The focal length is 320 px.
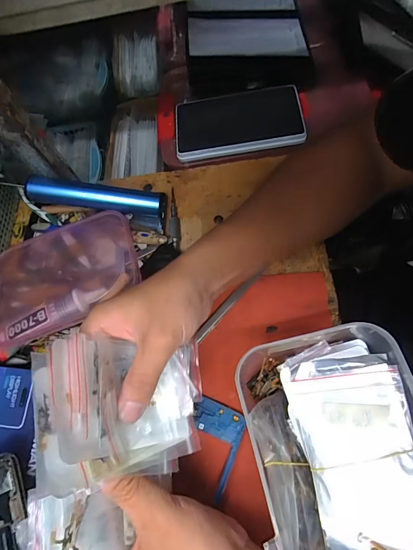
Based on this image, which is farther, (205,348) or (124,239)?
(124,239)

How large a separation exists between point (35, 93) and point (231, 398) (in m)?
0.628

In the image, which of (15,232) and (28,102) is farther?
(28,102)

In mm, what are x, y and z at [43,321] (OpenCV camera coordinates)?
(-168, 47, 327)

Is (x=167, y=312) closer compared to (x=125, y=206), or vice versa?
(x=167, y=312)

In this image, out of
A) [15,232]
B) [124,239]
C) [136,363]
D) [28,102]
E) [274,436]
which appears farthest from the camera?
[28,102]

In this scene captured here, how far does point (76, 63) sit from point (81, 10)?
492mm

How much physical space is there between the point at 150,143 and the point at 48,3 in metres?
0.324

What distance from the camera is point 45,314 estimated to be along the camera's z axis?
329mm

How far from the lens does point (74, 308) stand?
330 millimetres

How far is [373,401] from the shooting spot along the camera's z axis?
0.250m

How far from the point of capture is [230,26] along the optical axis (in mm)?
449

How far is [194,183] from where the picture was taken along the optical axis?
0.414 metres

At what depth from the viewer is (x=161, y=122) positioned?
487 millimetres

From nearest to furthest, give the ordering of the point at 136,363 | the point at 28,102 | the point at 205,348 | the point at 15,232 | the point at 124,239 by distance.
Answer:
1. the point at 136,363
2. the point at 205,348
3. the point at 124,239
4. the point at 15,232
5. the point at 28,102

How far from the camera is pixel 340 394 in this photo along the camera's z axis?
0.849 ft

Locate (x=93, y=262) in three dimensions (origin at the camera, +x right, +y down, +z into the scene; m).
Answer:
(-0.137, -0.016, 0.385)

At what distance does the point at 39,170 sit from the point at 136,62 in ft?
1.451

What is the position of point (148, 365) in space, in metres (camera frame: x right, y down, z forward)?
(-0.041, 0.064, 0.227)

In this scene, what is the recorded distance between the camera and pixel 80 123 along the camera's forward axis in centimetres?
61.4

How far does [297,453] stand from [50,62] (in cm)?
76.6

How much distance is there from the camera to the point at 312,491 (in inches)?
10.19

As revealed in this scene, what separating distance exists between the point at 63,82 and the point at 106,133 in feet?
0.421
